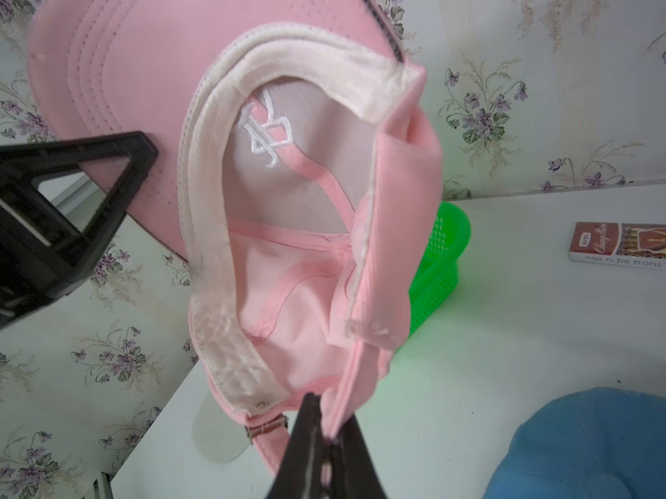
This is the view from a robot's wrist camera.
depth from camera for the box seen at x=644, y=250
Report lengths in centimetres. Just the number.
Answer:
31
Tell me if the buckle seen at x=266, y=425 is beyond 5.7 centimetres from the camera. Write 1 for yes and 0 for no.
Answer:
1
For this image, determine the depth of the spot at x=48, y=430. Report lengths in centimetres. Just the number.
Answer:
50
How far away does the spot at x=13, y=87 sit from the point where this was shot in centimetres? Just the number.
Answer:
45
